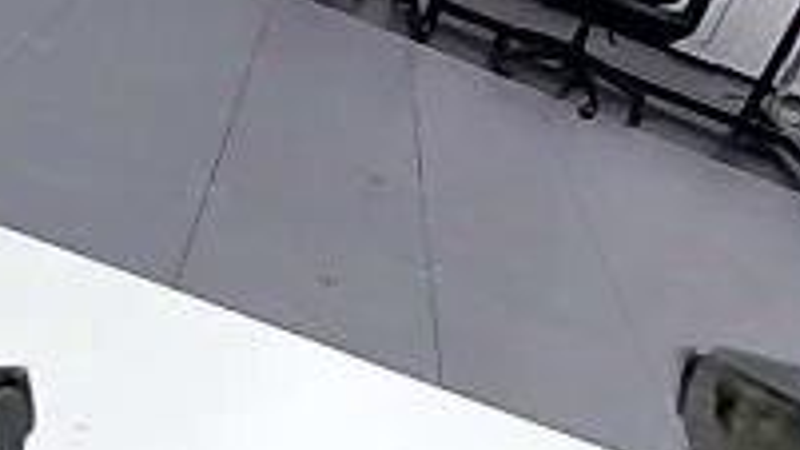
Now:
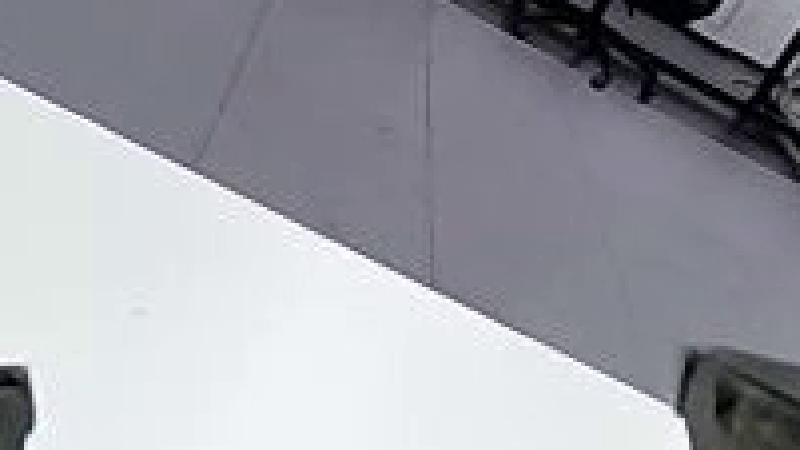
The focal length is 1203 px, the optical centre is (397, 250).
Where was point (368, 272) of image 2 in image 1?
[310, 357]
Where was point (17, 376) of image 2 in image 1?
on the gripper
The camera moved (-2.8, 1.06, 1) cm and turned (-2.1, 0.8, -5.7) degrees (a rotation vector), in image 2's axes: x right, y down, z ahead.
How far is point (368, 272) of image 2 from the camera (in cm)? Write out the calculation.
In image 1: (310, 357)
Lens distortion: small
Without the rotation = (310, 357) rotated by (2.1, -0.8, 5.7) degrees = (285, 303)
Parallax in x = 285 - 368 = -83 px
Pixels from centre = 285 - 397 = -112 px
Depth = (focal length * move right - pixels from centre * move ahead) / parallax = (1203 * (-2.8) - (-112) * 1) / (-83) = (-3368.4 - (-112)) / (-83) = -3256.4 / (-83) = 39.2 cm
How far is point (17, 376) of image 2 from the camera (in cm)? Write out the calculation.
In image 1: it moves with the camera, so can't triangulate
Depth ≈ 9.8 cm
